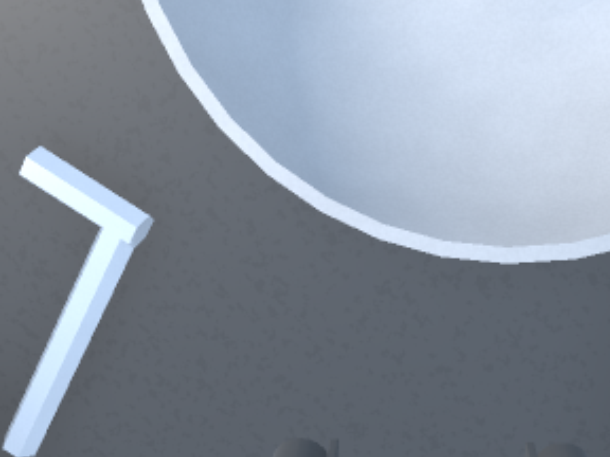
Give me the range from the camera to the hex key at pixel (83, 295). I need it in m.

Approximately 0.227 m.

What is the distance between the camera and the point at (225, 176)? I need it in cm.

Estimated at 21.7 cm.

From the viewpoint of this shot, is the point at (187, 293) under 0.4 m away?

yes

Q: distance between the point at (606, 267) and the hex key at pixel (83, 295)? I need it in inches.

Estimated: 5.1 in.

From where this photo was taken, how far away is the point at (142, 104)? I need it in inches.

The depth is 8.7 in.

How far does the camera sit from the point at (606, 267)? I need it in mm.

Roughly 192 mm from the viewpoint.

